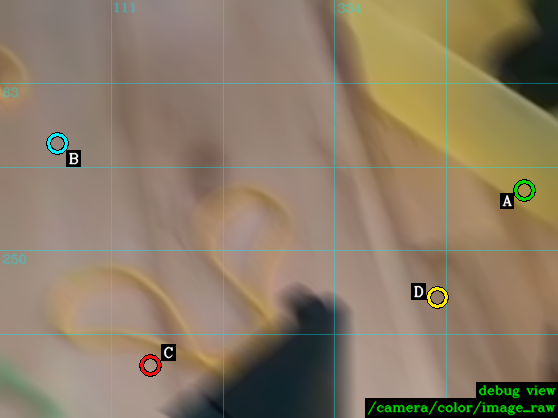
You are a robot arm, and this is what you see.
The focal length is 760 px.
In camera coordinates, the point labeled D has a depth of 28.9 cm.
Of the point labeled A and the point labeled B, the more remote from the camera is the point labeled B.
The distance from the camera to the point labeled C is 28.7 cm.
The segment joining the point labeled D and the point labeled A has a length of 5.5 cm.
